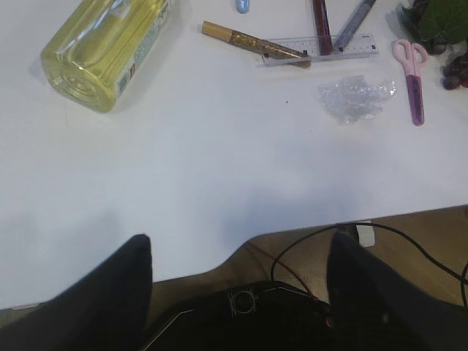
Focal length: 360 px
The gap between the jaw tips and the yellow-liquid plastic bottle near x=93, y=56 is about 23 cm.
